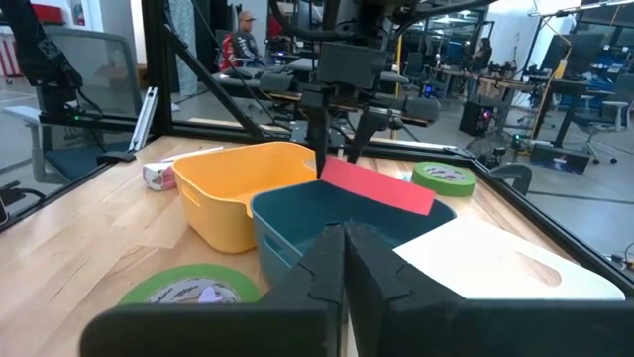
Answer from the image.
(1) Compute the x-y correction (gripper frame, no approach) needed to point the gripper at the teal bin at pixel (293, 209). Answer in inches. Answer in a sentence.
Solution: The gripper should go 1.4 inches left and 4.3 inches down.
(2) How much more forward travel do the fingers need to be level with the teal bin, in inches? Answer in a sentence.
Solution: It's 9.7 inches.
